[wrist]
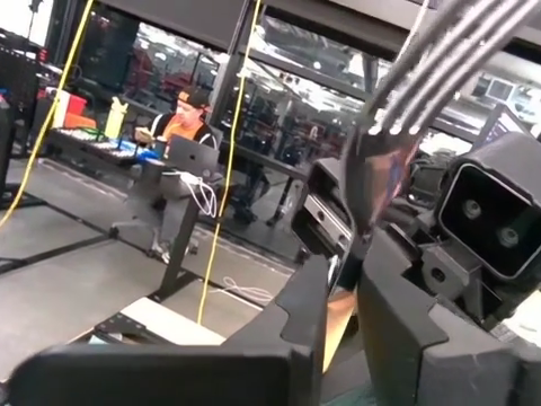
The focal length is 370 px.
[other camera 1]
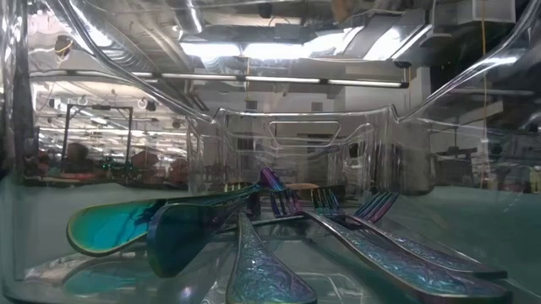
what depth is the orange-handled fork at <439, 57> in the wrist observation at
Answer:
Measured from the camera, the orange-handled fork at <439, 57> in the wrist observation is 0.07 meters away.
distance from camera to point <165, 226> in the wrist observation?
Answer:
Point <165, 226> in the wrist observation sits 2.67 meters from the camera.
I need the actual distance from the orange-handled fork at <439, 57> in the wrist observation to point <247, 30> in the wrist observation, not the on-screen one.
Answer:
The orange-handled fork at <439, 57> in the wrist observation and point <247, 30> in the wrist observation sit about 3.50 meters from each other.
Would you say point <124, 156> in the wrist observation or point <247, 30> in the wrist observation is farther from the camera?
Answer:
Measured from the camera, the farther of point <124, 156> in the wrist observation and point <247, 30> in the wrist observation is point <247, 30> in the wrist observation.
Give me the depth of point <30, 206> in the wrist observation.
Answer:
Point <30, 206> in the wrist observation lies at roughly 2.85 meters from the camera.
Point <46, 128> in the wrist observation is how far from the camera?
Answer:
Measured from the camera, point <46, 128> in the wrist observation is 2.00 meters away.
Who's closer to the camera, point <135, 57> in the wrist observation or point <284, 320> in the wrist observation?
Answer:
Checking point <135, 57> in the wrist observation against point <284, 320> in the wrist observation, the one with less depth is point <284, 320> in the wrist observation.
